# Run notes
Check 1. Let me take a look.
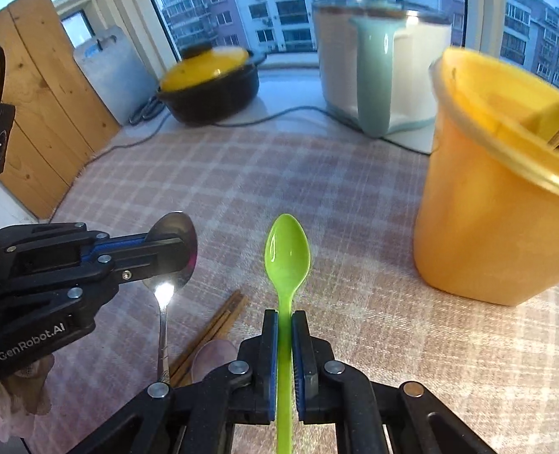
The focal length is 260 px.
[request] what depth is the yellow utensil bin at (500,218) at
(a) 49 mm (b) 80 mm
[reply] b
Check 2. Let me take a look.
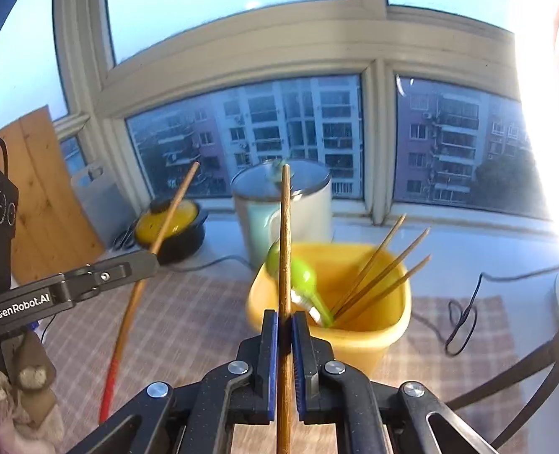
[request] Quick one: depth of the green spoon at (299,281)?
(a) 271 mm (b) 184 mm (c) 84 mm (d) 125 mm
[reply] a
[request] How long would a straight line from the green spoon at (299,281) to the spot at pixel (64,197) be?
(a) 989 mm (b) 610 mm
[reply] b
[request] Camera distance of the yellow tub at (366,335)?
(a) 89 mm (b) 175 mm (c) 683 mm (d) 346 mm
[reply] b
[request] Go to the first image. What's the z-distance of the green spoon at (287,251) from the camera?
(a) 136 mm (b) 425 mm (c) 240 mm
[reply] a
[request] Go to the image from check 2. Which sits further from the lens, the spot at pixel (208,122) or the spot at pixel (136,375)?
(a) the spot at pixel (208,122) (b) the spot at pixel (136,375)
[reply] a
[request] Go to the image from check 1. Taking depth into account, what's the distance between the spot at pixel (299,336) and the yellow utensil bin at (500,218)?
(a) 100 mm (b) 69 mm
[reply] a
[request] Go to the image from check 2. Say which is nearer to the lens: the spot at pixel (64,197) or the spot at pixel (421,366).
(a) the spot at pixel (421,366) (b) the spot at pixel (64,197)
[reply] a
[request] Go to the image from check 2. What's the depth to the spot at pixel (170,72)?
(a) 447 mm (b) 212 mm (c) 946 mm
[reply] a
